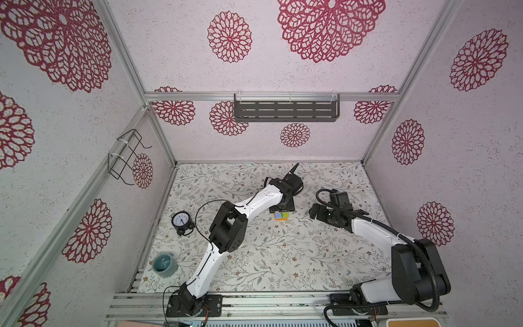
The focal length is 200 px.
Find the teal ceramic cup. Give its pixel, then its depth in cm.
(163, 263), 84.1 cm
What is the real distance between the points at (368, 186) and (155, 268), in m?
1.11
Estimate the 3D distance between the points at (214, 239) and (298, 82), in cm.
76.1
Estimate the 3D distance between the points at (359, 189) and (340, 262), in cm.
44.2
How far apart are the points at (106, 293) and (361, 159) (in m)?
1.42
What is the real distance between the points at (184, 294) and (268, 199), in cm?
40.8
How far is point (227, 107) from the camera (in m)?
1.01
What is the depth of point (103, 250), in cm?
72.2
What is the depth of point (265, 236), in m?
0.94
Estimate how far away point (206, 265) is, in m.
0.61
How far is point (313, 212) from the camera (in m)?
0.85
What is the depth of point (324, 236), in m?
0.94
